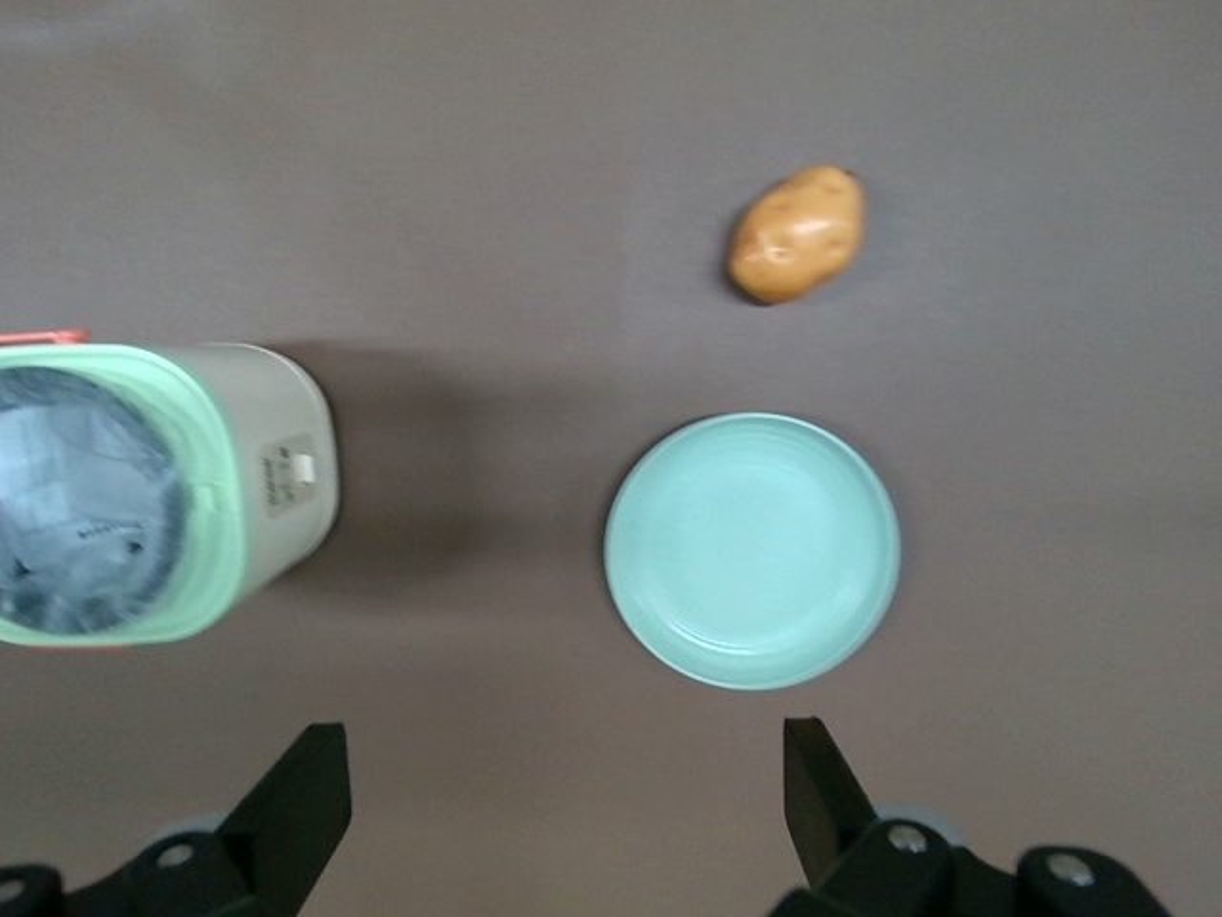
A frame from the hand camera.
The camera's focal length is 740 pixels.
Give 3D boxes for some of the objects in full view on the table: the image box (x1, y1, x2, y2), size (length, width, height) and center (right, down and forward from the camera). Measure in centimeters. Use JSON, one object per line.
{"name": "turquoise plate", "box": [605, 413, 899, 690], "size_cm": [19.7, 19.4, 2.0], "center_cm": [9.8, 6.7, 52.2]}

